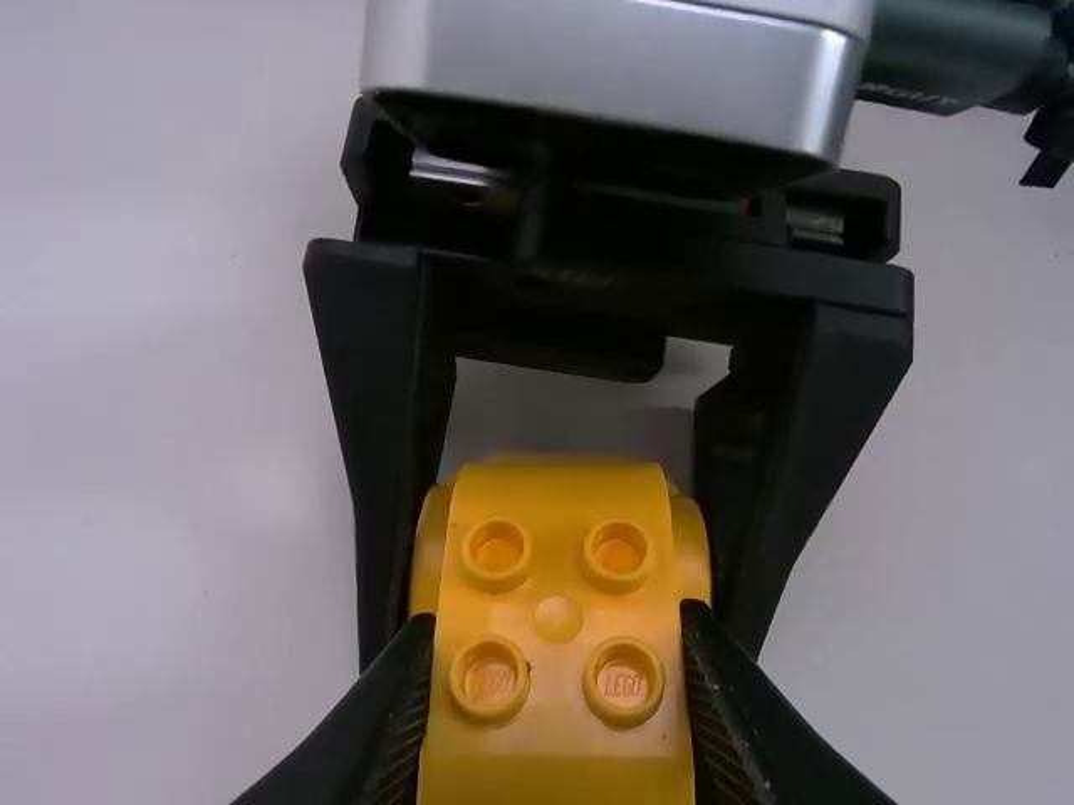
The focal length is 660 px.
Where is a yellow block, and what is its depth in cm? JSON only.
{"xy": [557, 569], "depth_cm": 9.0}
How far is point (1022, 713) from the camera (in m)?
0.136
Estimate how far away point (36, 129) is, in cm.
23.6
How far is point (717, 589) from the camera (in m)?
0.117
